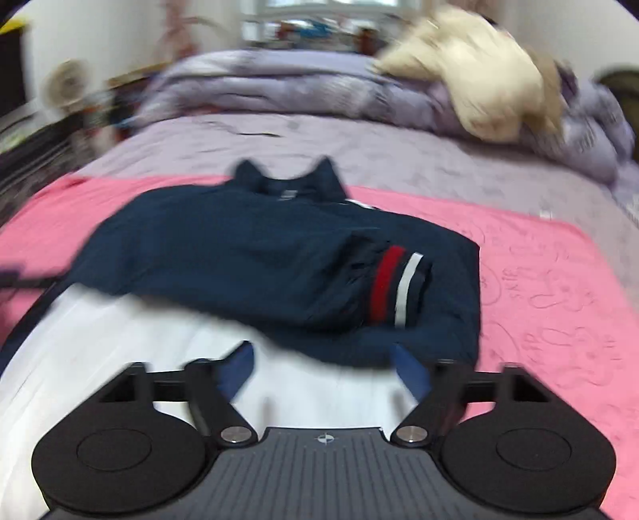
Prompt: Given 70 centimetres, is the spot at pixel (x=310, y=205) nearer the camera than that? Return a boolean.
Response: true

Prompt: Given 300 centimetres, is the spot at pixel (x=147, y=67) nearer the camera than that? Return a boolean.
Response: true

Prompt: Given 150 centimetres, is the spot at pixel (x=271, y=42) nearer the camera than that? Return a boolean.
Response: false

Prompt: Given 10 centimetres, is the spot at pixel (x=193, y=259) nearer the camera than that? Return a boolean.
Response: false

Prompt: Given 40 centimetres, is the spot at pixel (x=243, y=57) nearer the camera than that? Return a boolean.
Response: false

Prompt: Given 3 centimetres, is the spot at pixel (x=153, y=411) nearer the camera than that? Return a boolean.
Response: false

